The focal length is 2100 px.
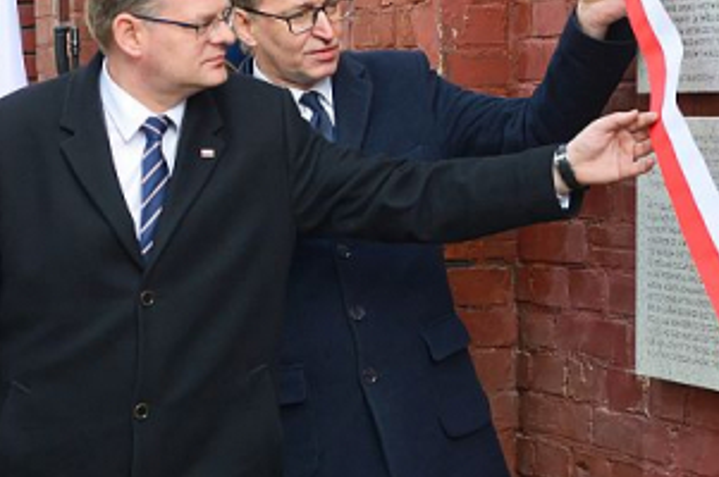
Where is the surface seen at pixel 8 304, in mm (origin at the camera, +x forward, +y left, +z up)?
(3809, 640, -120)

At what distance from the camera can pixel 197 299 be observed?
149 inches

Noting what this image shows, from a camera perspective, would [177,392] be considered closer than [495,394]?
Yes

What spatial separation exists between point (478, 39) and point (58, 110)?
1.12m

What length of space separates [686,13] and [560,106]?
0.30 meters

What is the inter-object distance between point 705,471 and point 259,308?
952 millimetres

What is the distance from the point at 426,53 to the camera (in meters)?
4.64

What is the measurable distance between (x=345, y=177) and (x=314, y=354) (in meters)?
0.38

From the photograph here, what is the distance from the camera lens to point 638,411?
170 inches

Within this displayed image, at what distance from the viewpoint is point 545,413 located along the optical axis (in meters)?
4.66

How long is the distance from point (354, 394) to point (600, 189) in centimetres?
73

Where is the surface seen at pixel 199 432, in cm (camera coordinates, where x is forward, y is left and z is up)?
(380, 29, -35)

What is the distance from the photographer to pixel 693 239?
366 centimetres

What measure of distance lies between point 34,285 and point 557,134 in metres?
1.09

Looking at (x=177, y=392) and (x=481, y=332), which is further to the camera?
(x=481, y=332)

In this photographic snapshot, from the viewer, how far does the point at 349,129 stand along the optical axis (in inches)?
166

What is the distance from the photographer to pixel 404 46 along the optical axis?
4.74 m

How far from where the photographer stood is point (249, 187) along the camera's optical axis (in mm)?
3891

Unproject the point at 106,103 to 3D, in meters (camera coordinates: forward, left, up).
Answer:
(3.92, 0.47, 0.25)

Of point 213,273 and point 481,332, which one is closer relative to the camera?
point 213,273

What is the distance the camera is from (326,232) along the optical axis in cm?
400
